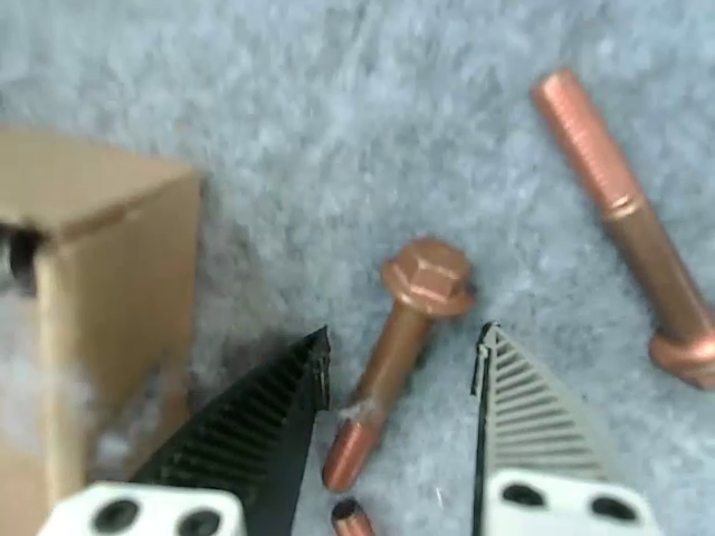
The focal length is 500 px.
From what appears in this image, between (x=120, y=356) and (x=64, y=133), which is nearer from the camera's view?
(x=120, y=356)

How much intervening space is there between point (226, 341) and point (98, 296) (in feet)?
0.191

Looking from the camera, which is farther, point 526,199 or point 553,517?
point 526,199

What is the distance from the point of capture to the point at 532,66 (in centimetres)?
9.7

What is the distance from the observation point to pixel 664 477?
0.443 ft

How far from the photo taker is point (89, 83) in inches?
4.09

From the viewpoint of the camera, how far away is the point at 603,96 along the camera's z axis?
0.324ft

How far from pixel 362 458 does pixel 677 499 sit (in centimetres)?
8.8

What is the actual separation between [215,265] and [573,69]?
86 millimetres

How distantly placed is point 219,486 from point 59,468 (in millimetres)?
23

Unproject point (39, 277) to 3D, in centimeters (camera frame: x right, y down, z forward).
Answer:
(-3.9, 0.1, 6.3)

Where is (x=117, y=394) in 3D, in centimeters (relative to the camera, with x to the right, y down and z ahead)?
(-3.9, 2.0, 8.2)

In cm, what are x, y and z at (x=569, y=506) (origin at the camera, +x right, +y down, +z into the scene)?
(3.0, 3.4, 7.2)

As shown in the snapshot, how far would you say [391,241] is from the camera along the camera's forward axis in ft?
0.372

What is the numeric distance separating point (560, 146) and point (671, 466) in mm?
94

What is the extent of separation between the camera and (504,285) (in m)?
0.116

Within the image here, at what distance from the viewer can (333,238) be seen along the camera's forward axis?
114 mm

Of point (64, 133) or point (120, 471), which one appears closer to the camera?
point (120, 471)

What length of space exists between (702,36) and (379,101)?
0.061 meters

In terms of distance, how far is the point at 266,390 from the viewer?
106 mm

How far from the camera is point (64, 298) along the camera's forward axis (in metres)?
0.064
